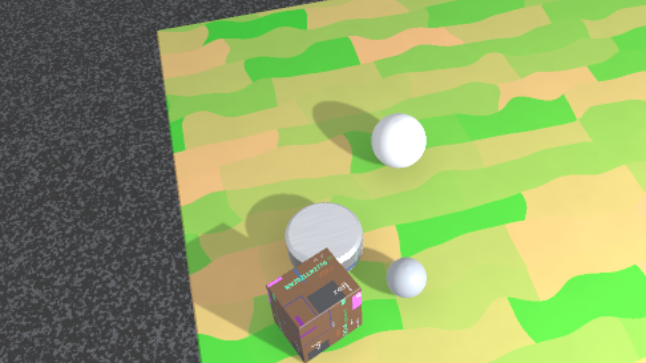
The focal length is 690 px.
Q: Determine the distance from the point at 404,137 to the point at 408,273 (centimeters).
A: 17.2
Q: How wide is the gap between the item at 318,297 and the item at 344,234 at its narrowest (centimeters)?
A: 0.6
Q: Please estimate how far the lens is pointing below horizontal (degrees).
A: 52
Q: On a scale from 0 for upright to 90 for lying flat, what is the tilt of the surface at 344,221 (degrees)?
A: 90
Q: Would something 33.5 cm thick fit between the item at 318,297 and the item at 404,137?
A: No.
